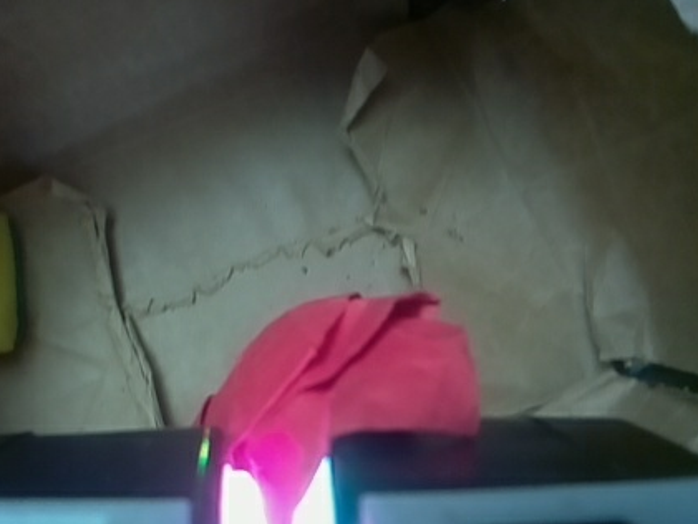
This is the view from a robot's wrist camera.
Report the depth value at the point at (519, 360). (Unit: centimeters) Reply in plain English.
Looking through the camera, the point at (519, 360) is about 21.3 centimeters away.
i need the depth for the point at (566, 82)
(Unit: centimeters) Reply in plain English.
The distance from the camera to the point at (566, 82) is 20.3 centimeters.
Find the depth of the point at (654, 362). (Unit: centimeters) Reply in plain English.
The range from the camera to the point at (654, 362) is 19.3 centimeters.
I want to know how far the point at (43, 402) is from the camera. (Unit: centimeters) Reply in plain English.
The point at (43, 402) lies at roughly 18.6 centimeters from the camera.
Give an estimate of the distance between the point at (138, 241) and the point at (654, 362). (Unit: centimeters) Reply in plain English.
The point at (654, 362) lies at a distance from the point at (138, 241) of about 18.7 centimeters.
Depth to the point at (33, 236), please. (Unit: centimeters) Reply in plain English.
From the lens, the point at (33, 236) is about 19.7 centimeters away.
